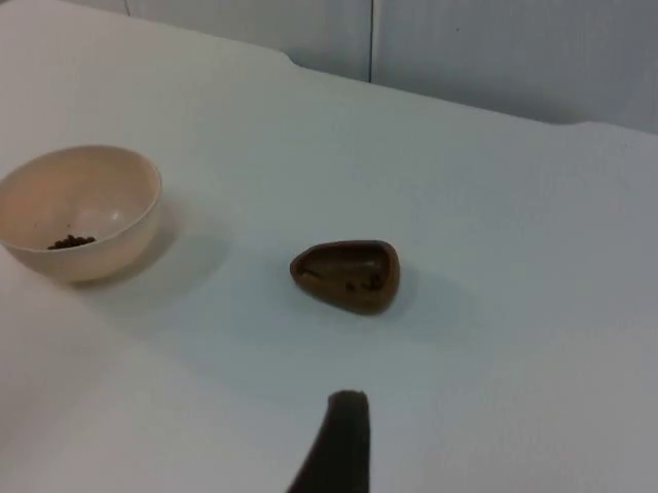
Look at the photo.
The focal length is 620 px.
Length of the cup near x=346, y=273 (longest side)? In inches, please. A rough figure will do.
~4 in
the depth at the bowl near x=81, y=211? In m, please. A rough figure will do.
~0.61 m
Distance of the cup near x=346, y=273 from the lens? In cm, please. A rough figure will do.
~55 cm
